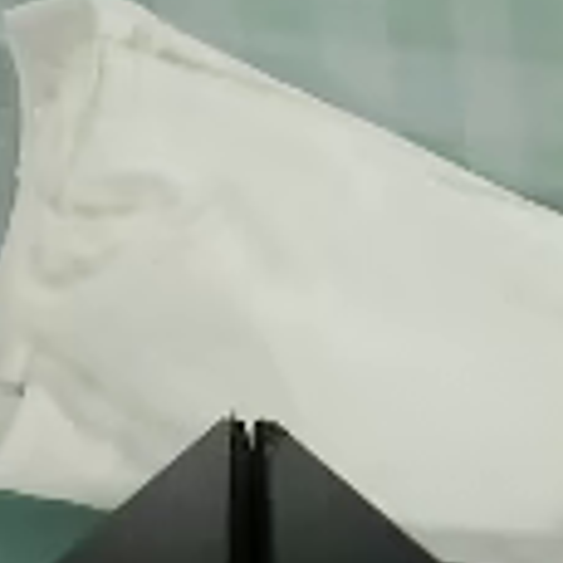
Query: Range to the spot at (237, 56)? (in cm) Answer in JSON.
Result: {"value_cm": 47.8}
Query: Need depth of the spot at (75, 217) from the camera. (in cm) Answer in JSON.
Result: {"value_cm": 41.4}
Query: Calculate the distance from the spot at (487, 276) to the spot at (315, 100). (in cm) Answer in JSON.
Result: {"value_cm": 10.4}
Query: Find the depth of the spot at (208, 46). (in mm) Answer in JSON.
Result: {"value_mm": 464}
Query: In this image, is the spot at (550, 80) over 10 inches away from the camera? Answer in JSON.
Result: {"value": true}
